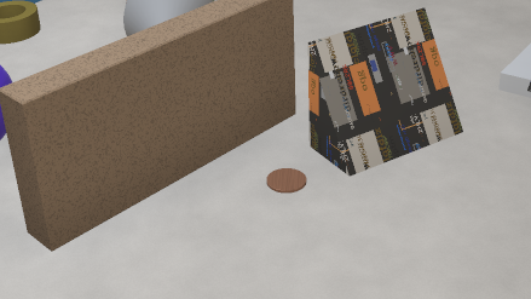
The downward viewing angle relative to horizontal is 32 deg.
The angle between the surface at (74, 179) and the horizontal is 90 deg.
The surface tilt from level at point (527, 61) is 0 deg.
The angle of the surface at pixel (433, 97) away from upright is 30 deg.
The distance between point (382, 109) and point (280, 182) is 8 cm.
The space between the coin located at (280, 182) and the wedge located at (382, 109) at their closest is 2 cm.
